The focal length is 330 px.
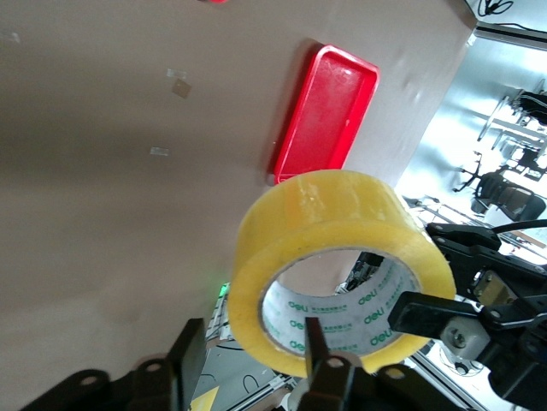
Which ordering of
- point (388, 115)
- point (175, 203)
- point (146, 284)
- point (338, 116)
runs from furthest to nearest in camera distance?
point (388, 115), point (338, 116), point (146, 284), point (175, 203)

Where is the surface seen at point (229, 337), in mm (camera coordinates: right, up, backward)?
(-152, -418, -1076)

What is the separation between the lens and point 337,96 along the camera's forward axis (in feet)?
2.662

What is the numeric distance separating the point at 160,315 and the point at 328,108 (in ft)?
2.125

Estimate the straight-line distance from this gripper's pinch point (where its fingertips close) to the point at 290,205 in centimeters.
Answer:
8.4

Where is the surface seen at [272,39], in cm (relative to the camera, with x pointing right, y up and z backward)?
(-0.7, 31.5, -61.3)

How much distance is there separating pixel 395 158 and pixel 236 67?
855 millimetres

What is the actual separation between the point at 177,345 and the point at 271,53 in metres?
0.608

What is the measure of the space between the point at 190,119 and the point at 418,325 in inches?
19.77

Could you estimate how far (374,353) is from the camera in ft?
0.797

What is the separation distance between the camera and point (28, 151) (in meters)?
0.442

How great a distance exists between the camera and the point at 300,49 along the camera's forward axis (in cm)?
67.1

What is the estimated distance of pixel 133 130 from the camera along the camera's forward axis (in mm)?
524

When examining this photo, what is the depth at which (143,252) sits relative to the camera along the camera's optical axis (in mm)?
662

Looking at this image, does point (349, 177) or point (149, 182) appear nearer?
point (349, 177)

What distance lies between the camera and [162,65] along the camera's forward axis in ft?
1.655

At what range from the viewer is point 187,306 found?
85.0cm

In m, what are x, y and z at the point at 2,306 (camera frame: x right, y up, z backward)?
(-0.437, -0.154, -0.524)

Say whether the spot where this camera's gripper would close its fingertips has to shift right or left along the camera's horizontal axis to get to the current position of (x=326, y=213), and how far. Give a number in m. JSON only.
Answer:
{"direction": "right", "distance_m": 0.040}

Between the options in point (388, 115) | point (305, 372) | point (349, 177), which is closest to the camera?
point (349, 177)

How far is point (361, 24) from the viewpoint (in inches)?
29.67

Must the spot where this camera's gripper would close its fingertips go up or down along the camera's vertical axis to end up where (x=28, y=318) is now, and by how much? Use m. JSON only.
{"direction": "down", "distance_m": 0.125}

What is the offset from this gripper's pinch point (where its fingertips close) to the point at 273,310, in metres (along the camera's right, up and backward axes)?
(0.009, -0.013, -0.083)

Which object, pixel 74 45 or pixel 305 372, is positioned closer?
pixel 305 372

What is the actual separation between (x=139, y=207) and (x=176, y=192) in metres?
0.074

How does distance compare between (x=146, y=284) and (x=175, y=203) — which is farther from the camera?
(x=146, y=284)

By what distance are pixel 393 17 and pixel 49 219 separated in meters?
0.869
